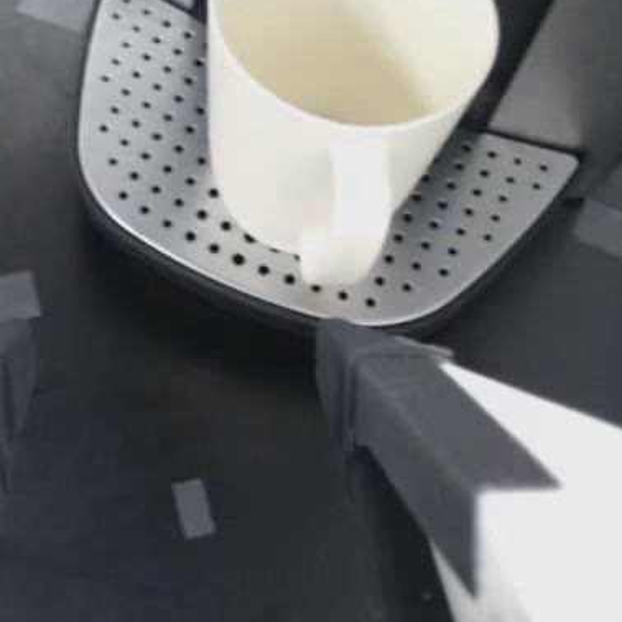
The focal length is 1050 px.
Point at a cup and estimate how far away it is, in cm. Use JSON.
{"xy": [352, 45], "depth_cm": 34.7}
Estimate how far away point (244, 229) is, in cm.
35.5
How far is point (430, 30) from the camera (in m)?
0.31
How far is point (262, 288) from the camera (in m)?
0.35
